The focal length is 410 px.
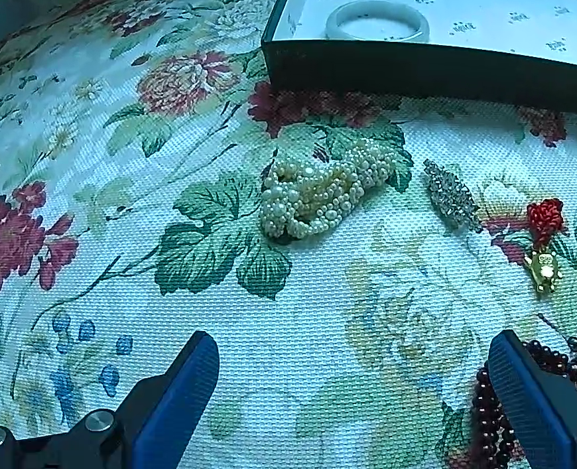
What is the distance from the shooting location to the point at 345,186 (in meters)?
0.175

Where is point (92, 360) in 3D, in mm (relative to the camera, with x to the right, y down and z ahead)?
(-88, 54, 160)

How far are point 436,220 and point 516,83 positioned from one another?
3.87 inches

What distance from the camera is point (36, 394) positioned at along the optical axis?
0.503ft

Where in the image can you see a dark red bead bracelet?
[491, 460]

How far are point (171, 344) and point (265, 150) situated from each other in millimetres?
105

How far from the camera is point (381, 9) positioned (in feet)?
0.840

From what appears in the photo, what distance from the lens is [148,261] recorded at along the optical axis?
0.181m

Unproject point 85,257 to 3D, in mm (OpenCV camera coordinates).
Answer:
(-103, 11, 188)

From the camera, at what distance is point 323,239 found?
174 millimetres

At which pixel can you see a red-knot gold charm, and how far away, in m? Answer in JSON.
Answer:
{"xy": [544, 248], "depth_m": 0.150}

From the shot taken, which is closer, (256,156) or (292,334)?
(292,334)

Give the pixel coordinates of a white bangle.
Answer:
(379, 22)

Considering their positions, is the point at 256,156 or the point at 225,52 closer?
the point at 256,156

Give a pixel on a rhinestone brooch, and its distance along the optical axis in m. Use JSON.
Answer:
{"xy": [451, 195], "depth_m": 0.166}

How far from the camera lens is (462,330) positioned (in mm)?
144

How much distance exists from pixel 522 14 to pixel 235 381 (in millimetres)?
327

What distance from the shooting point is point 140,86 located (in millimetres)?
255

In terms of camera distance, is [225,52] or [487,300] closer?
[487,300]

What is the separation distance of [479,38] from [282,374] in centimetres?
24.7

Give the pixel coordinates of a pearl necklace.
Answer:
(319,195)

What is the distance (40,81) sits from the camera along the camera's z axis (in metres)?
0.295
